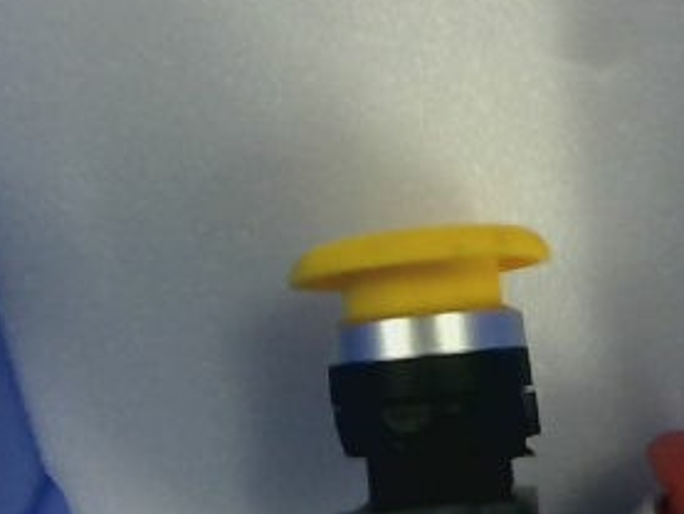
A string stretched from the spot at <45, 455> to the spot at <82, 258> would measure 3.7 centimeters.
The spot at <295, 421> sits 20.2 centimeters from the camera.
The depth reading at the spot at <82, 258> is 19.2 centimeters.
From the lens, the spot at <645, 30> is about 17.7 centimeters away.
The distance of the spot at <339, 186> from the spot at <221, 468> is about 5.5 centimeters.
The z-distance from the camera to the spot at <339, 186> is 18.7 centimeters.
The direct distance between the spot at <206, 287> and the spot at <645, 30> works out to 8.3 centimeters.
